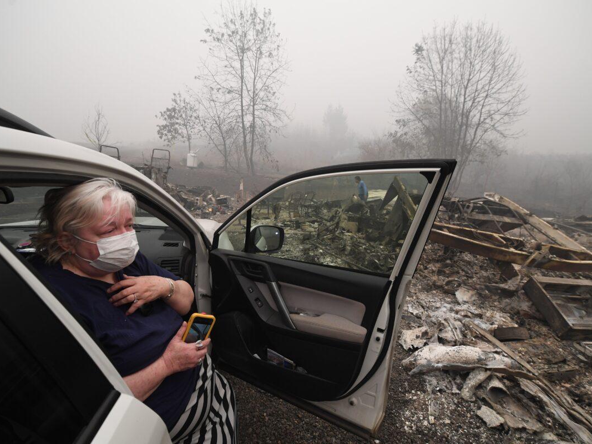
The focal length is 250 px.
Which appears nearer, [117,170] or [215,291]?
[117,170]

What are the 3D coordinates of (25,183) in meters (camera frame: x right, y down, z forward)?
(-1.00, -0.14, 0.96)

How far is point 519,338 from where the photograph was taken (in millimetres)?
3516

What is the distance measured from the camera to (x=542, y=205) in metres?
20.8

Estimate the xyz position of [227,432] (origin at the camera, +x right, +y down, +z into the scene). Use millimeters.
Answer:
(-383, 1175, 1424)

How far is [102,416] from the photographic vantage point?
774mm

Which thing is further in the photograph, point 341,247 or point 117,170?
point 341,247

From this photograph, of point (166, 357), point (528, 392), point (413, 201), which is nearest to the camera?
point (166, 357)

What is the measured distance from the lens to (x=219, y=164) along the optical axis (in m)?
25.9

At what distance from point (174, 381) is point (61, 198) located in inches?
37.3

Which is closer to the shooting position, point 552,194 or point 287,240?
point 287,240

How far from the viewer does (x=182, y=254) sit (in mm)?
2366

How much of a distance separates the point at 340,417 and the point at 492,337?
9.45 ft

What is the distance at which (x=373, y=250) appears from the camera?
5.57 ft

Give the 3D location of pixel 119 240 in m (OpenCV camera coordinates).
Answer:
(-0.79, 0.08, 1.15)

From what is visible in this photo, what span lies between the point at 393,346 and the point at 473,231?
17.7 ft

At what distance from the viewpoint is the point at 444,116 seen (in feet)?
66.7

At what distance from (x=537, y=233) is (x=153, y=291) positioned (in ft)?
40.9

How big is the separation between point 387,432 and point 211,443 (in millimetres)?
1609

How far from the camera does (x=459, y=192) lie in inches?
1008

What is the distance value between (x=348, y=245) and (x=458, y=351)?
2104mm

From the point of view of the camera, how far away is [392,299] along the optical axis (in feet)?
4.94

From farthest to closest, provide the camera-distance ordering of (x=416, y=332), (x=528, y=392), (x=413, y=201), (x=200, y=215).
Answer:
(x=200, y=215), (x=416, y=332), (x=528, y=392), (x=413, y=201)
